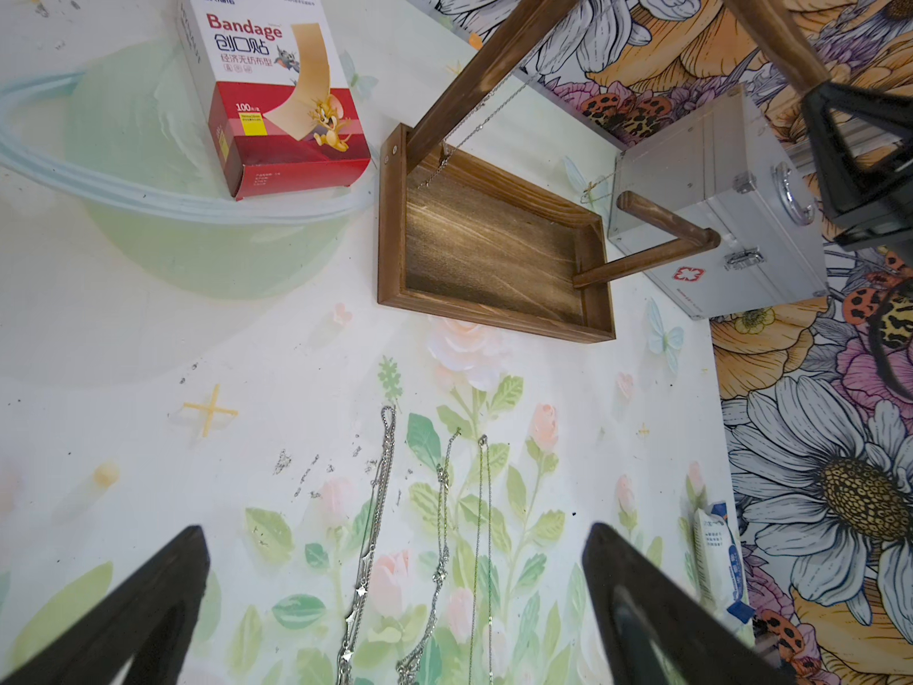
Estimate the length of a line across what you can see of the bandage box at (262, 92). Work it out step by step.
Actual size ≈ 10.9 cm
Opposite edges: (205, 111), (340, 67)
Apparent size = √((340 − 205)² + (111 − 67)²) = 142 px
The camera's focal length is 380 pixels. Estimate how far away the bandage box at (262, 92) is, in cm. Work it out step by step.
Depth = focal length × actual size / apparent size = 380 × 10.9 / 142 = 29.2 cm
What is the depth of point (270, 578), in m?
0.258
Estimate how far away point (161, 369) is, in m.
0.248
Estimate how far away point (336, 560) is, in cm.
28.2
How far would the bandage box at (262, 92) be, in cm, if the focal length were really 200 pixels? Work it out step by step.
Depth = focal length × actual size / apparent size = 200 × 10.9 / 142 = 15.4 cm
